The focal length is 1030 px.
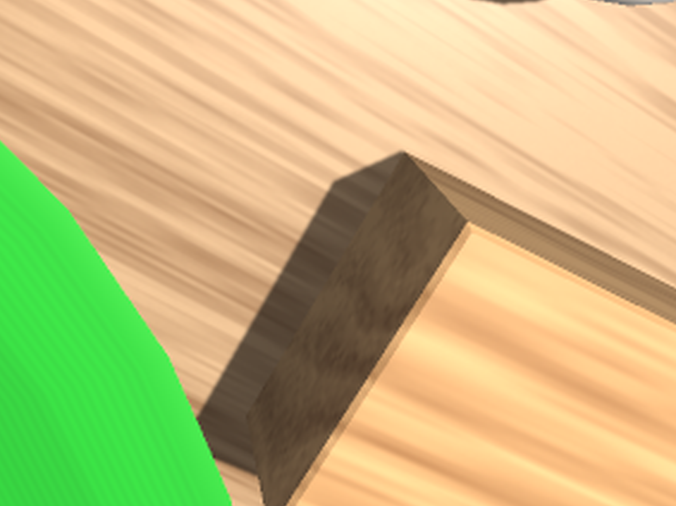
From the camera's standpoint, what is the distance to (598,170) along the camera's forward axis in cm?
13.1

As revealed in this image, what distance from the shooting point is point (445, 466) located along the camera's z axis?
0.365ft

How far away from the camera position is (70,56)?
114 millimetres

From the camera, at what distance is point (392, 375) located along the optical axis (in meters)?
0.106

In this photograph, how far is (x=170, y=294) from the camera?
12.7 cm
